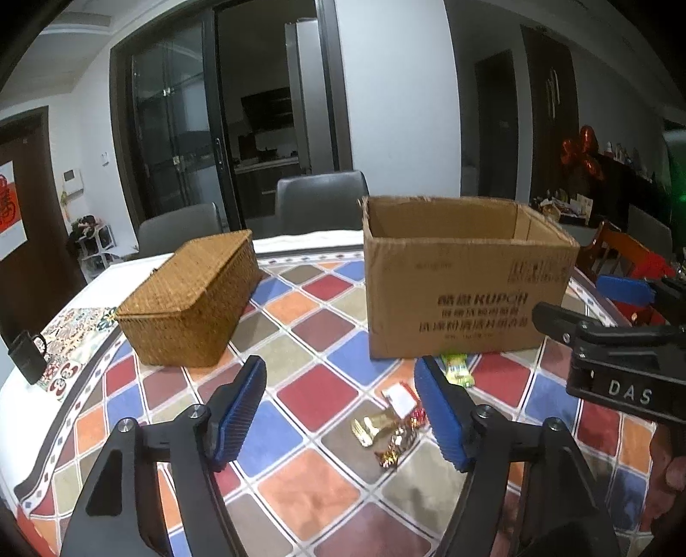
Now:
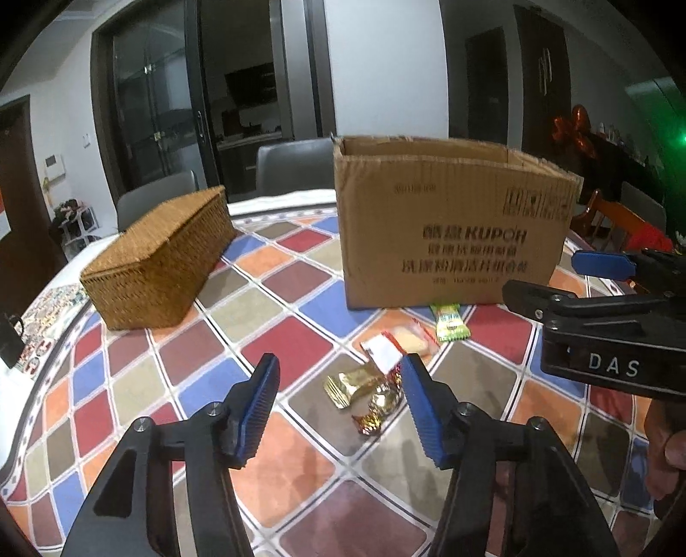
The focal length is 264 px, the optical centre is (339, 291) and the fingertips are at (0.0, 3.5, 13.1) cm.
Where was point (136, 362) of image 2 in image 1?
[175, 399]
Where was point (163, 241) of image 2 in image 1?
[201, 292]
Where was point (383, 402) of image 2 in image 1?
[400, 442]
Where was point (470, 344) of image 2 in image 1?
[474, 391]
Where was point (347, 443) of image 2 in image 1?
[369, 474]
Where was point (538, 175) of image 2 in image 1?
[541, 246]
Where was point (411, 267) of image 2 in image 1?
[427, 327]
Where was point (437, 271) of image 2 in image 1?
[449, 330]
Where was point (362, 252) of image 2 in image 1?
[386, 316]
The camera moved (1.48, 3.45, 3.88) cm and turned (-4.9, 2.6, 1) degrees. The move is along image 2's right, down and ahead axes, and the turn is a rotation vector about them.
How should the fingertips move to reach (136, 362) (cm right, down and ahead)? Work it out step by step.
Same point in image 1: (175, 399)
Lens distortion: too large to triangulate
Depth ≈ 22.3 cm
Right of the camera ≈ -22.7 cm
Down from the camera ≈ 8.0 cm
Offset = (right, down, depth) − fingertips = (-22.7, 8.0, 22.3) − (0.0, 3.5, 13.1) = (-22.7, 4.5, 9.2) cm
If I closed now, would that point be between the fingertips? no
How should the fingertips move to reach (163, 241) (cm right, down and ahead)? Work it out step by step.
Same point in image 1: (201, 292)
Lens distortion: too large to triangulate
Depth ≈ 24.1 cm
Right of the camera ≈ -19.5 cm
Down from the camera ≈ -5.5 cm
Offset = (right, down, depth) − fingertips = (-19.5, -5.5, 24.1) − (0.0, 3.5, 13.1) = (-19.5, -9.0, 11.0) cm
If I closed now, would that point be between the fingertips? no
